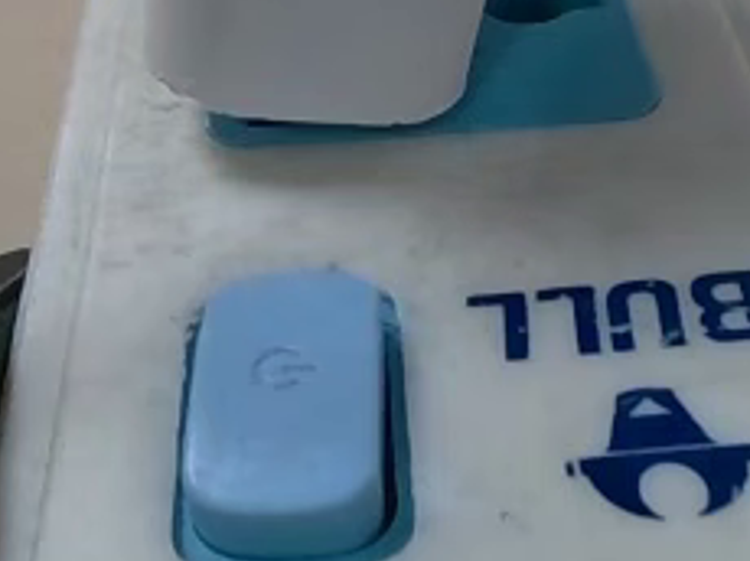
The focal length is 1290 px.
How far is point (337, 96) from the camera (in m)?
0.086
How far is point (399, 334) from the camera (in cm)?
7.7
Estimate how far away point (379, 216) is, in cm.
8.4
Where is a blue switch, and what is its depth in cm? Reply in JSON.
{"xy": [282, 445], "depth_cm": 6.7}
